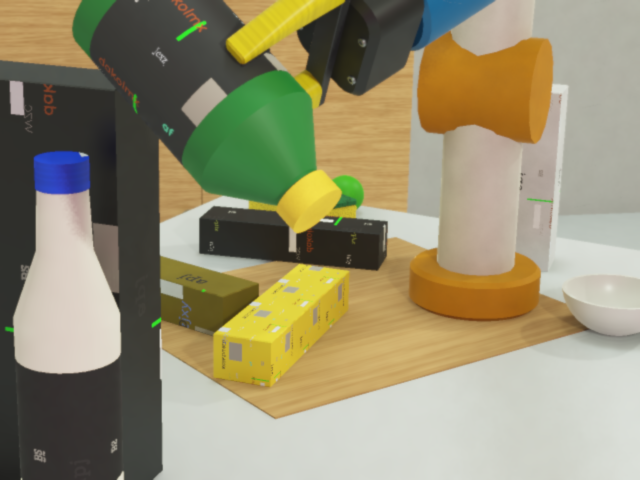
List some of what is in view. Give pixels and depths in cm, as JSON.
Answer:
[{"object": "bottle", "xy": [211, 101], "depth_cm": 63.0}]

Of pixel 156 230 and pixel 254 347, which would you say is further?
pixel 254 347

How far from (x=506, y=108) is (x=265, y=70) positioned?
508 millimetres

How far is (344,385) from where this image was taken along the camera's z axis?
1026 millimetres

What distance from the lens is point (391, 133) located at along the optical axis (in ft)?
9.143

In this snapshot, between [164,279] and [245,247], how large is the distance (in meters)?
0.189

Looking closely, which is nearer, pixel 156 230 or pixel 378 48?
pixel 378 48

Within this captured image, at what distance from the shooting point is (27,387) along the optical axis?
29.88 inches

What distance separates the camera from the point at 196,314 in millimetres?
1122

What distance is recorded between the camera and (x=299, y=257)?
1.304 metres

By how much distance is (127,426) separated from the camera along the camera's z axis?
2.722 feet

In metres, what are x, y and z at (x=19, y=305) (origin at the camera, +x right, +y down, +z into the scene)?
(-0.169, 0.037, 0.758)

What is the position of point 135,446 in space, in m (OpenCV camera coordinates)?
(-0.116, 0.130, 0.844)

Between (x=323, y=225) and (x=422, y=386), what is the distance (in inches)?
12.06

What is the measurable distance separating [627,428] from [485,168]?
0.277 m

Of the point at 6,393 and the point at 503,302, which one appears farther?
the point at 503,302

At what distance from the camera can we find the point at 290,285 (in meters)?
1.132

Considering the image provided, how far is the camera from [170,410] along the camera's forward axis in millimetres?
979
